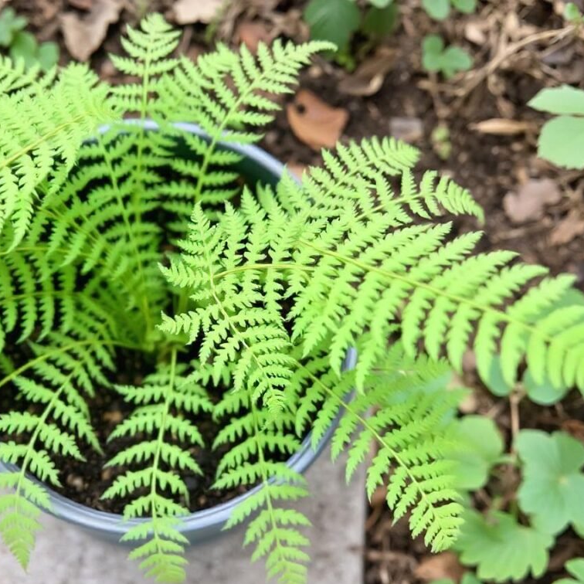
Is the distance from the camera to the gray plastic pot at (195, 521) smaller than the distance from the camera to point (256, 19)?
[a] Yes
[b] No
a
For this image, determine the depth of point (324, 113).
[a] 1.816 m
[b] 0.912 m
b
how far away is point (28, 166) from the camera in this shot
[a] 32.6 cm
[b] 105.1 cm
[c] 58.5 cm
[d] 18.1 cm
c
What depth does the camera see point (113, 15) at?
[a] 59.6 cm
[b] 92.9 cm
b
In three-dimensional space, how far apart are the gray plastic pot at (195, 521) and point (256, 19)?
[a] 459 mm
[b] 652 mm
a
